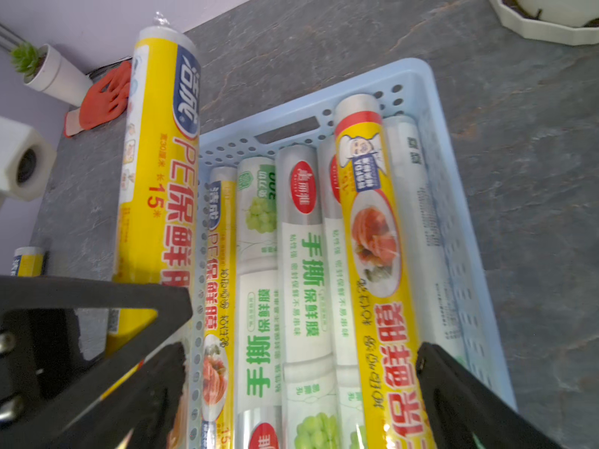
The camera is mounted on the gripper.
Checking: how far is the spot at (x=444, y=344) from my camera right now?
17.1 cm.
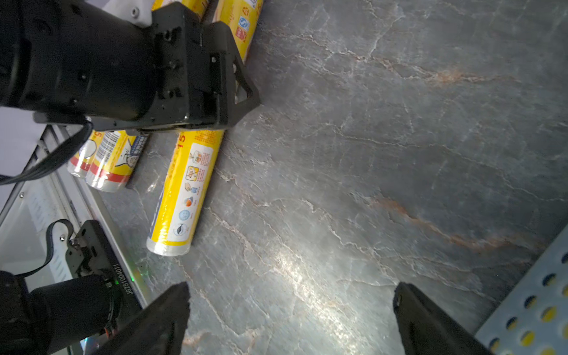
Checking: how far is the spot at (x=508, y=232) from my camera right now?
14.0 cm.
